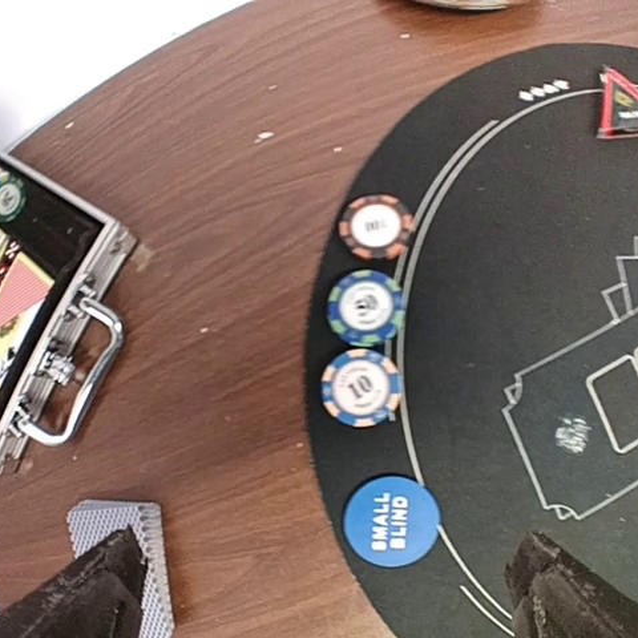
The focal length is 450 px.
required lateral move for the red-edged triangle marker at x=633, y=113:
right
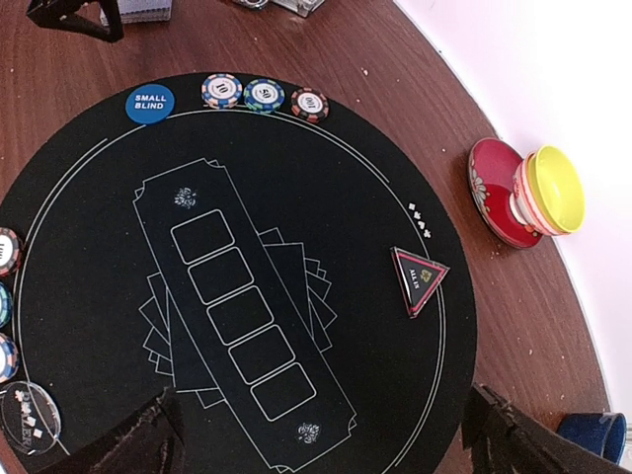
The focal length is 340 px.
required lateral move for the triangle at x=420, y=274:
right
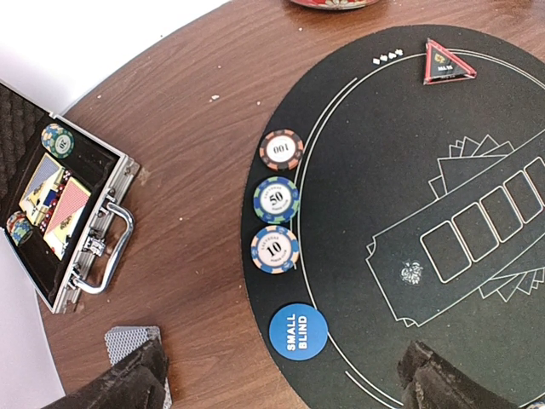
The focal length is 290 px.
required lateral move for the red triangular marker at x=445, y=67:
right
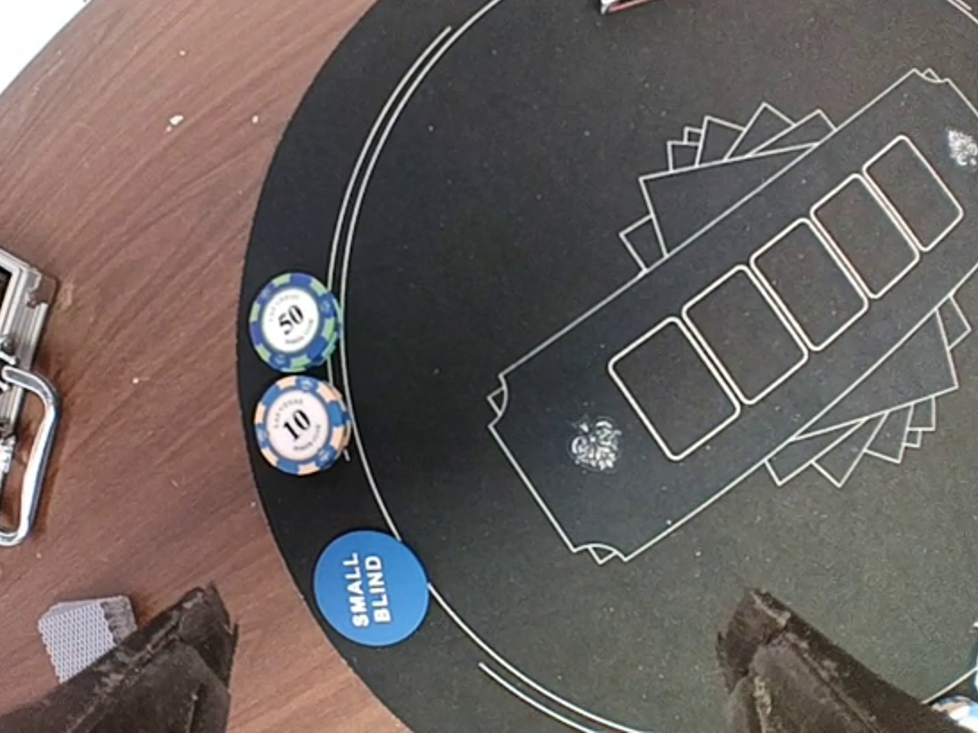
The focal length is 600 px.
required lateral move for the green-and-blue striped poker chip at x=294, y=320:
left
